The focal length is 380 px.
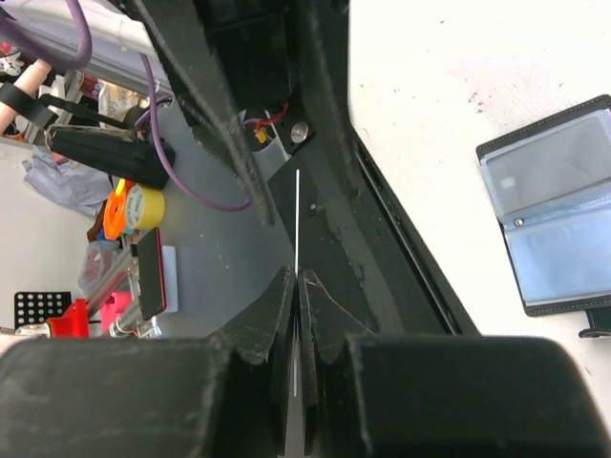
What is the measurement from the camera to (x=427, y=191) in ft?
1.260

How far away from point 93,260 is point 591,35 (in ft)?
8.178

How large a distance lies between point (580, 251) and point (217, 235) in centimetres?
48.4

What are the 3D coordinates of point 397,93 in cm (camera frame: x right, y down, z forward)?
(10.5, -15.1, 42.0)

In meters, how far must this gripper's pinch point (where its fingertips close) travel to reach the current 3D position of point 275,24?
0.115

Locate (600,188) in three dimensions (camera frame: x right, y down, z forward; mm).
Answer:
(225, -30, 281)

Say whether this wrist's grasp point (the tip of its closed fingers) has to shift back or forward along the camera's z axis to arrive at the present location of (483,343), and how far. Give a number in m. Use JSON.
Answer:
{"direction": "back", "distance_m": 0.115}

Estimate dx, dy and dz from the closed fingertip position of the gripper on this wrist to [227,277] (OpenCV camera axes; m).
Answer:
(-0.115, 0.058, 0.437)

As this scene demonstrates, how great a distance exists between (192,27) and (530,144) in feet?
0.959

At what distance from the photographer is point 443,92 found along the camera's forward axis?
1.259ft

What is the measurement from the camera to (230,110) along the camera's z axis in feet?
0.492

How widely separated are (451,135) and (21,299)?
2.243 m

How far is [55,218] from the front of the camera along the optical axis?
7.787 ft

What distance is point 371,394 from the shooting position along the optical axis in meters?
0.034

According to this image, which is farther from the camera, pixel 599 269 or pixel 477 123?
pixel 477 123

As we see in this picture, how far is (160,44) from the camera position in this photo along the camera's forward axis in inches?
5.63

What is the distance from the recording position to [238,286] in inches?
22.25

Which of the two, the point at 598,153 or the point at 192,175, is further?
the point at 192,175

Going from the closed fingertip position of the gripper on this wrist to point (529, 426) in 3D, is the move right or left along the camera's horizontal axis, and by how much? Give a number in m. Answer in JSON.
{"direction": "right", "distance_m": 0.021}

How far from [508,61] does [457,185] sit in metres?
0.121

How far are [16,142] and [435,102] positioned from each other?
2.939 m

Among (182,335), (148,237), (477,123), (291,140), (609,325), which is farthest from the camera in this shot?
(148,237)

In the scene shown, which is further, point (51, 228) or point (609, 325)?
point (51, 228)

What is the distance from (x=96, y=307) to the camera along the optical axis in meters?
0.892

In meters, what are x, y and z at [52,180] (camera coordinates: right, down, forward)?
(-1.582, -0.296, 2.350)

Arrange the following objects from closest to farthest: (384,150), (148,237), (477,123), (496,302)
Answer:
(496,302) → (477,123) → (384,150) → (148,237)

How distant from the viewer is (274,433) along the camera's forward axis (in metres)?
0.071
